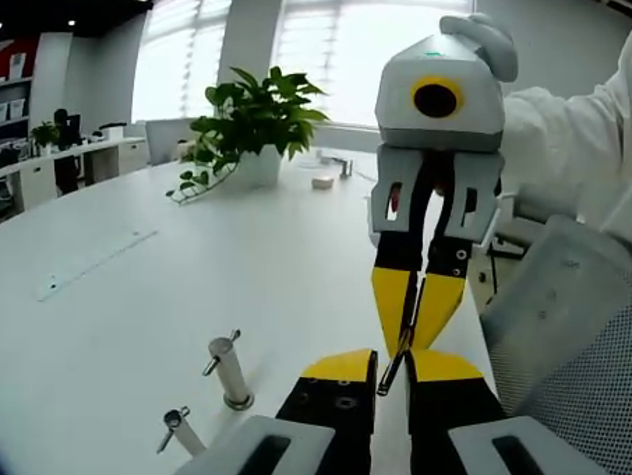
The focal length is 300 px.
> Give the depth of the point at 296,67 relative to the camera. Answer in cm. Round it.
233 cm
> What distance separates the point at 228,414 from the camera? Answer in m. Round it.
0.21 m
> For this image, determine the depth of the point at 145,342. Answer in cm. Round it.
27 cm
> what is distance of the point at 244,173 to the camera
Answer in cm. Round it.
84 cm
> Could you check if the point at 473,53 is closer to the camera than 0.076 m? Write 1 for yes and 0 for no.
0
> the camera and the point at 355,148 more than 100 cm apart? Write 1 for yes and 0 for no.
1
